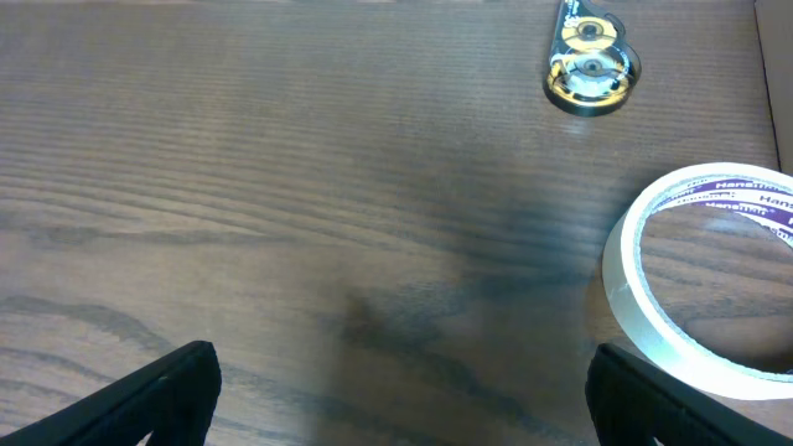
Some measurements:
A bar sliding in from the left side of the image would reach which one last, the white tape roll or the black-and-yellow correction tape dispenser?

the white tape roll

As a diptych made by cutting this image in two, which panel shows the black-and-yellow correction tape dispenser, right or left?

right

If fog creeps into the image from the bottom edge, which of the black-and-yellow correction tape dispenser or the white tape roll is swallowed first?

the white tape roll

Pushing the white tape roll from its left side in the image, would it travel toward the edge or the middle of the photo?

the edge

